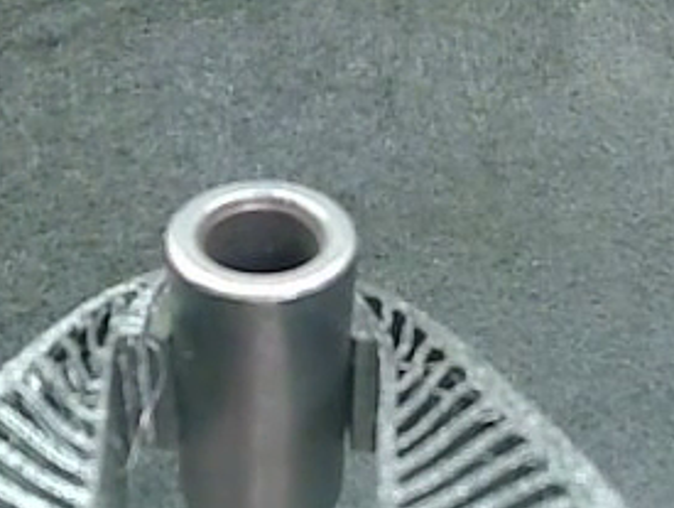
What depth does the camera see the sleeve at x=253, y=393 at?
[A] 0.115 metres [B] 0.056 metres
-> [A] 0.115 metres
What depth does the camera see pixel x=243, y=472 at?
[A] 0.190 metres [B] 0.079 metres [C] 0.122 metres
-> [C] 0.122 metres
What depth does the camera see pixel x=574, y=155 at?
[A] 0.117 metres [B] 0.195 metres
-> [B] 0.195 metres
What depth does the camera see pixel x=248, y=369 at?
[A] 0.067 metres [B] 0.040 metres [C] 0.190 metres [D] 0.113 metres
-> [D] 0.113 metres
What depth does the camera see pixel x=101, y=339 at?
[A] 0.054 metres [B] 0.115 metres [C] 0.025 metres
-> [B] 0.115 metres
